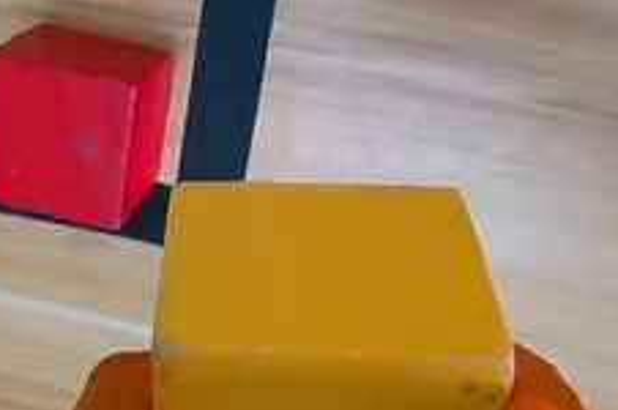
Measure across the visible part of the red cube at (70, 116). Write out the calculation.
Actual size ≈ 5.2 cm
Endpoints: (52, 217), (87, 32)
Apparent size = √((87 - 52)² + (217 - 32)²) = 188 px
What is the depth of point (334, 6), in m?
0.287
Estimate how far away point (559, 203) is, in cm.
30.1
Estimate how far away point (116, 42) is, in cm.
29.6
